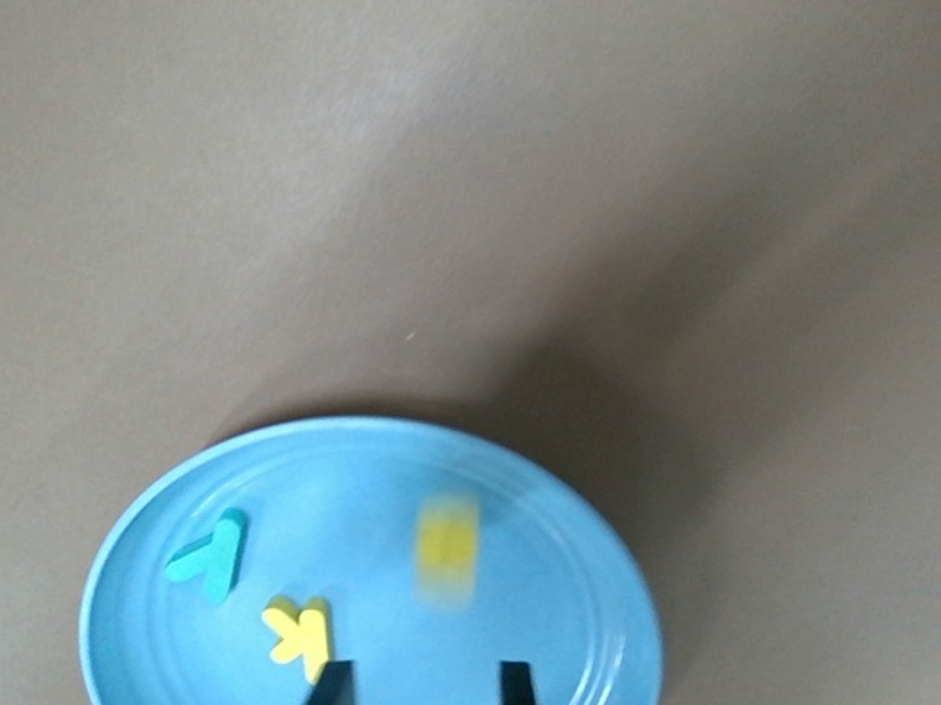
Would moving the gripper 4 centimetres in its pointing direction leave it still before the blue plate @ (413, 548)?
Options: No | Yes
Yes
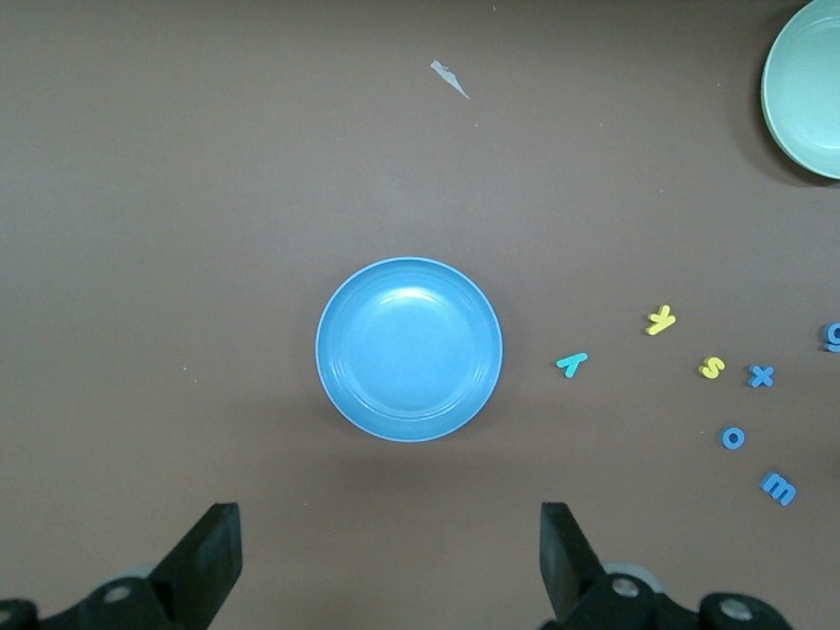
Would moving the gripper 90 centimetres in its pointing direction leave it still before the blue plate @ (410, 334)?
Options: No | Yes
No
